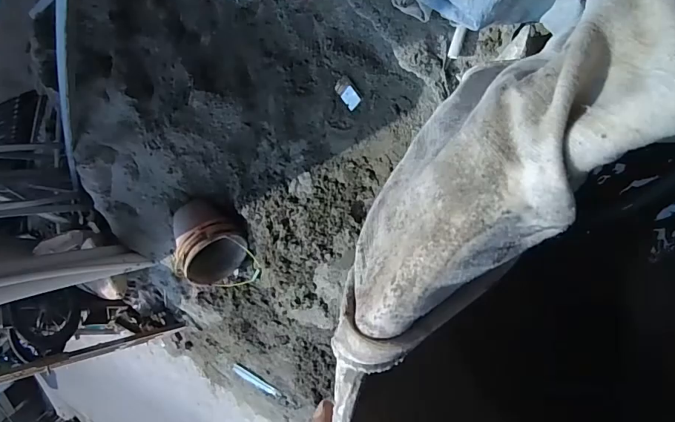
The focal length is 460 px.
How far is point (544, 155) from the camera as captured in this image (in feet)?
0.303

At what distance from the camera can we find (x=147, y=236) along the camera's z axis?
2.172 metres

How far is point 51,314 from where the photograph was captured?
2.609m

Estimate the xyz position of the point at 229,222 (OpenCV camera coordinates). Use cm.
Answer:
(-45.7, 3.9, 189.7)

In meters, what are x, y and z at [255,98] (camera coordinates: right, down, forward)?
(-0.312, -0.415, 1.647)

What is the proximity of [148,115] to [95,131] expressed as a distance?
0.977ft

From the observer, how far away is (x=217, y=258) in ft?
6.270

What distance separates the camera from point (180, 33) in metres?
1.620

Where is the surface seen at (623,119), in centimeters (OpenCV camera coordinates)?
(5.9, -2.2, 8.3)

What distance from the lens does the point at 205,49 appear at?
5.408ft

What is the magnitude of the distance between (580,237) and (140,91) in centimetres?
180.1

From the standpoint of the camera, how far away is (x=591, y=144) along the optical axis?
0.290 feet

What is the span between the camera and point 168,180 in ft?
6.398

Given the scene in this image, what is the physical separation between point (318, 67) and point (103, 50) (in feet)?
2.835

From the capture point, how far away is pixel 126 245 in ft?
7.103
